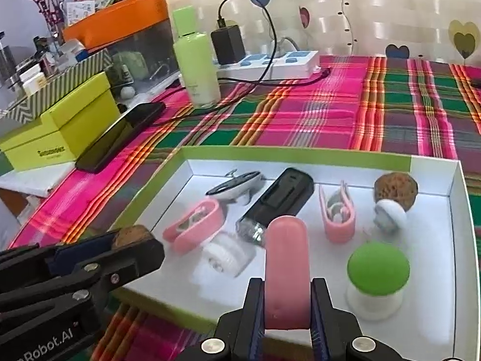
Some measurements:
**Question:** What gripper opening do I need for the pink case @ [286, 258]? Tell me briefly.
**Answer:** Close to 1.7 cm.

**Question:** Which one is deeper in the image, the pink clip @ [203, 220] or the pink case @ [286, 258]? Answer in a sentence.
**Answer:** It would be the pink clip.

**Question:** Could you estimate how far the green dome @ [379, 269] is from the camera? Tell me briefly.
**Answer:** 14.7 cm.

